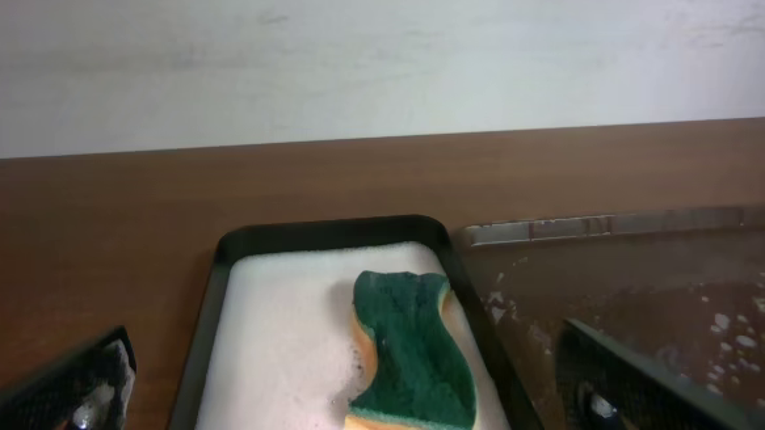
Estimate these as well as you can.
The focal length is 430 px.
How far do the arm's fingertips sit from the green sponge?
15.9 cm

